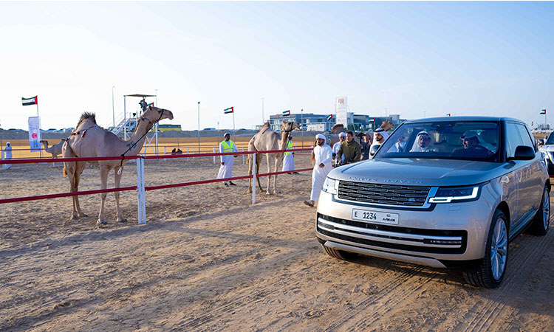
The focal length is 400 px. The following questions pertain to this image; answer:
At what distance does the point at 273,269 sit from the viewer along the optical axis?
199 inches

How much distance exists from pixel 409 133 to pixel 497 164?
1.43 m

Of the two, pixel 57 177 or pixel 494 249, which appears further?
pixel 57 177

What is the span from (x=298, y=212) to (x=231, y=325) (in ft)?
18.2

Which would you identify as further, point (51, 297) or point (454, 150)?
point (454, 150)

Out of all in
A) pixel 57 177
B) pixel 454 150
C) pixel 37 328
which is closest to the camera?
pixel 37 328

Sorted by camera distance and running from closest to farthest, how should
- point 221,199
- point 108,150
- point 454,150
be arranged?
point 454,150 → point 108,150 → point 221,199

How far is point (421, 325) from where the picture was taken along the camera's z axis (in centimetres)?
354

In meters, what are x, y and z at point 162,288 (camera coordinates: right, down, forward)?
(-1.28, 1.37, 4.43)

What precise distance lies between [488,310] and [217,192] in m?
9.68

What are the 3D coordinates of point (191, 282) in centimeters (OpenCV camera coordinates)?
(-99, 136, 463)

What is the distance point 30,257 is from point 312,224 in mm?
4686

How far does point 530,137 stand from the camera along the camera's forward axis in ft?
21.3

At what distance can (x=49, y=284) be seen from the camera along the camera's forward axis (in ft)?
15.2

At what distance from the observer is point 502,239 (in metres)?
4.55

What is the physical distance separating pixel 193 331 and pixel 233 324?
1.14ft

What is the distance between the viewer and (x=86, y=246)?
20.5ft

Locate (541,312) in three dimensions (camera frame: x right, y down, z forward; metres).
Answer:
(2.52, 1.40, 3.78)

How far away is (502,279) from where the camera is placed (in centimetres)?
452

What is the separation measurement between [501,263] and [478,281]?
529 millimetres

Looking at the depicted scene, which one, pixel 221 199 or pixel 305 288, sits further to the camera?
pixel 221 199

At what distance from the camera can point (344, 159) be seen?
10000 mm

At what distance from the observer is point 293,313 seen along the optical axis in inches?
149
